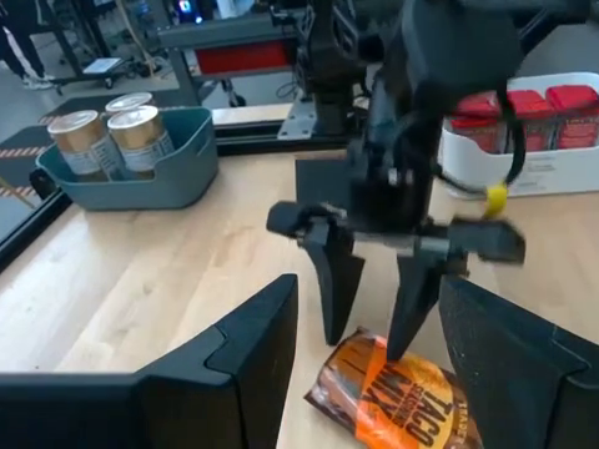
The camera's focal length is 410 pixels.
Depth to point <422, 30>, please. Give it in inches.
7.9 in
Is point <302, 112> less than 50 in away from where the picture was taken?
Yes
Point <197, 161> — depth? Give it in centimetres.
51.4 cm
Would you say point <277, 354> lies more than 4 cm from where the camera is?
Yes
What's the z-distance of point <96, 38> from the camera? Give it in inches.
159.2 in
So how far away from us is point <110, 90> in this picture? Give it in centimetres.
382.1 cm
